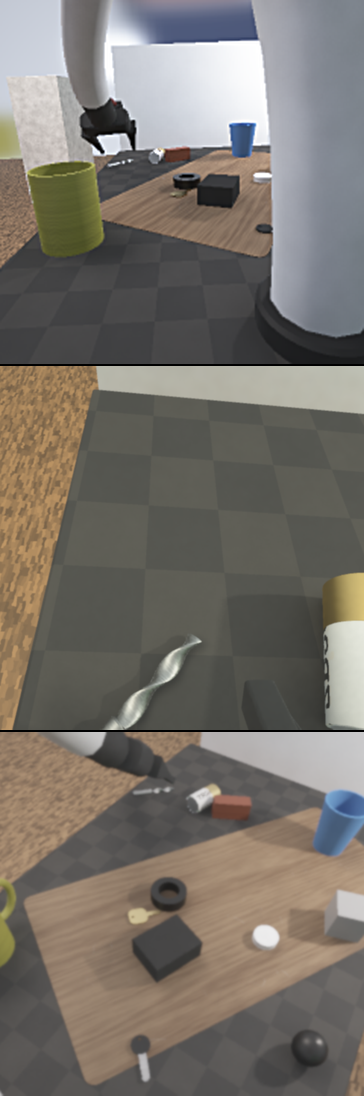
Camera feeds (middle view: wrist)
I want the one farther from the camera, the point at (212,436) or the point at (31,428).
Options: the point at (212,436) | the point at (31,428)
Answer:
the point at (31,428)
How far is the point at (195,495) from me, looking through this camera?
Options: 180 millimetres | 269 millimetres
Answer:
180 millimetres
I need to know: is the point at (152,576) over 90 millimetres from the camera?
Options: No | Yes
Answer:
Yes
Could you estimate how far the point at (198,441) is from the camera?
Options: 363 millimetres | 205 millimetres
Answer:
205 millimetres
The point at (243,423): less than 100 millimetres from camera?
Options: Yes | No
Answer:
No
What distance separates the point at (39,531) from the camera?
Options: 502 millimetres | 1027 millimetres | 2102 millimetres | 4301 millimetres
Answer:
1027 millimetres
Based on this photo, what's the distance between the point at (212,436) and the point at (198,441)?
Answer:
12 millimetres
How far from the point at (243,423) is the point at (195,495)?
Options: 84 millimetres | 43 millimetres
Answer:
84 millimetres
